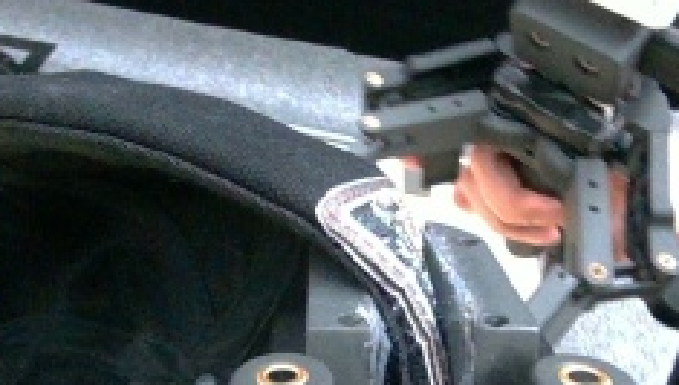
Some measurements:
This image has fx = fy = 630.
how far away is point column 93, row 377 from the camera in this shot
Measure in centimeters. Point column 93, row 377 sits about 16.1 cm away.
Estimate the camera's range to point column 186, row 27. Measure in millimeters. I'd say 1719 mm.
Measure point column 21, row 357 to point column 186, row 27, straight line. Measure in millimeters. That's roughly 1667 mm.
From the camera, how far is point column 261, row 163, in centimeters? It's roughly 8.3 cm from the lens.
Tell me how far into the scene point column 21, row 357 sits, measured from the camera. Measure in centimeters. About 15.8 cm from the camera.
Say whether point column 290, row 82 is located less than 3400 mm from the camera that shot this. yes
